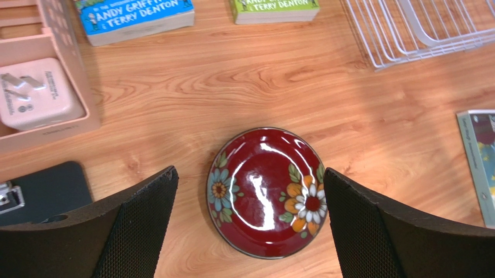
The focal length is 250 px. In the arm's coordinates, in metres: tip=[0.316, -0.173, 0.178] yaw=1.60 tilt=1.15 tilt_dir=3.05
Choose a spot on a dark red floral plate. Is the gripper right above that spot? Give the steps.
Dark red floral plate: at (267, 191)
Going straight down, the gripper lands at: (217, 189)
Gap right in the image ≈ 0.063 m
Gap up in the image ≈ 0.000 m
Image right, in the arm's axes = (cos(yaw), sin(yaw)) = (cos(1.60), sin(1.60)) = (-0.029, 1.000)
Image up, in the arm's axes = (-sin(yaw), cos(yaw)) = (-1.000, -0.029)
Move = gap right · image right + gap up · image up = 0.063 · (-0.029, 1.000) + 0.000 · (-1.000, -0.029) = (-0.002, 0.063) m
Goal = tip + move = (0.316, -0.173) + (-0.002, 0.063) = (0.314, -0.110) m
Length of the move = √((-0.002)² + 0.063²) = 0.063 m
Lined up (within 0.02 m)? 0.063 ≥ 0.02, so no
